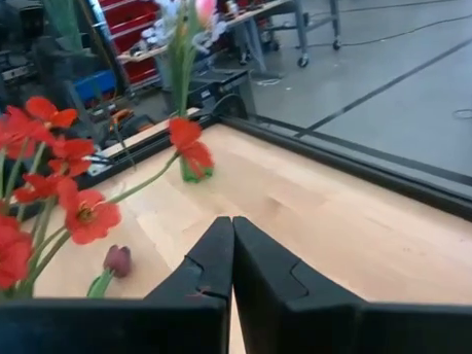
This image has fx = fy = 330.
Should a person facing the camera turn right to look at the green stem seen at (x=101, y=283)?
yes
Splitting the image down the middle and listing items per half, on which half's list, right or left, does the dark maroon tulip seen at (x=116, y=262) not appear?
right
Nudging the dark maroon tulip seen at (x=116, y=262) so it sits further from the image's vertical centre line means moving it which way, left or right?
left
